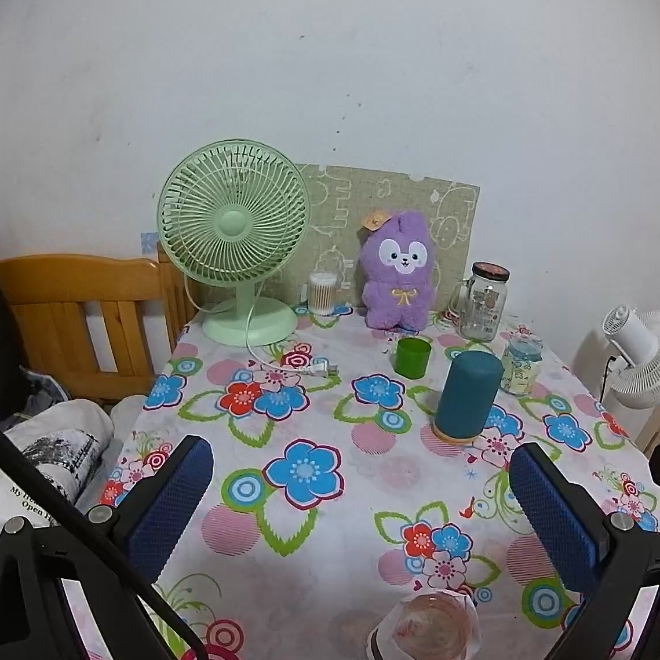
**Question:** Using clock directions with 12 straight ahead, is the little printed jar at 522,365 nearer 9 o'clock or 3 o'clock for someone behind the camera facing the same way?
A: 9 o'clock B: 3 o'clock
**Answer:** B

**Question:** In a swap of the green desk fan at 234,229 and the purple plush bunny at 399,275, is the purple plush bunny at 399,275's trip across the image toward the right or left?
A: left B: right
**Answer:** A

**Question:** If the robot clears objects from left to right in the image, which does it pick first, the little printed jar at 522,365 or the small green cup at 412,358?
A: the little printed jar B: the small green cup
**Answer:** B

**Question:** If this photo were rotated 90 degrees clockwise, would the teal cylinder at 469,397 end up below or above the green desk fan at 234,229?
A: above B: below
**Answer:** B

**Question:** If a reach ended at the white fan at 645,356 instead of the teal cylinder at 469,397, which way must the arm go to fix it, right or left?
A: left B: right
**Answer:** A

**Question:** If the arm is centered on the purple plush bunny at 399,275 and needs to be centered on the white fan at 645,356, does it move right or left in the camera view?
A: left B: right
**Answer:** B

